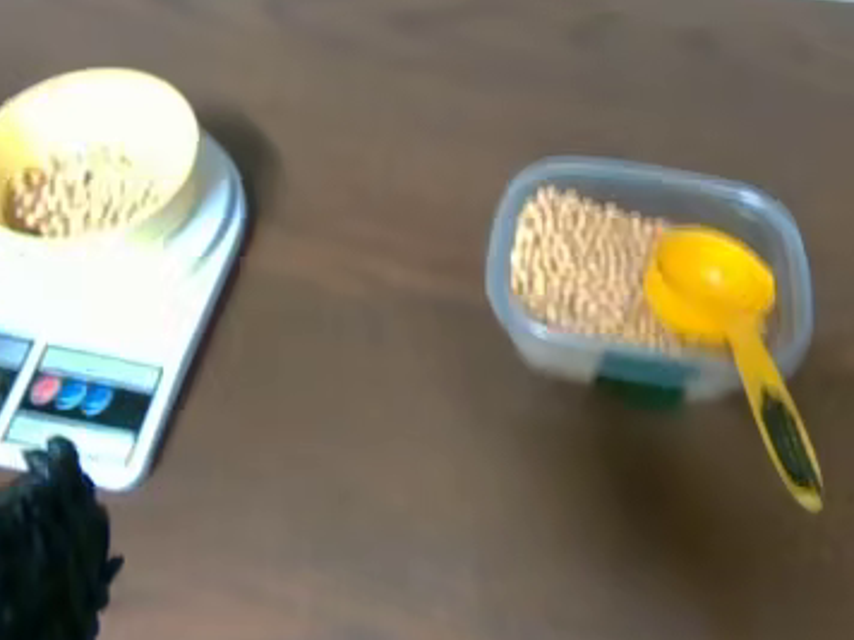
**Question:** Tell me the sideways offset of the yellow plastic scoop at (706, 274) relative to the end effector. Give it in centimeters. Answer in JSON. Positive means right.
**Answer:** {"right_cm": 12.2}

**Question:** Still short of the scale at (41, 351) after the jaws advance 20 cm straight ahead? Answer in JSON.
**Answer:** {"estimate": true}

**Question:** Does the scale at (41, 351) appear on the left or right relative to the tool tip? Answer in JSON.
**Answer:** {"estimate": "left"}

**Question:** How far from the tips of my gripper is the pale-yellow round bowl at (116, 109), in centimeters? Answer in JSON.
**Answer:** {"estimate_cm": 41.9}

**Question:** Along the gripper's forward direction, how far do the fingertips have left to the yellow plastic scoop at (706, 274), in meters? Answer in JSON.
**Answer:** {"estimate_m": 0.280}

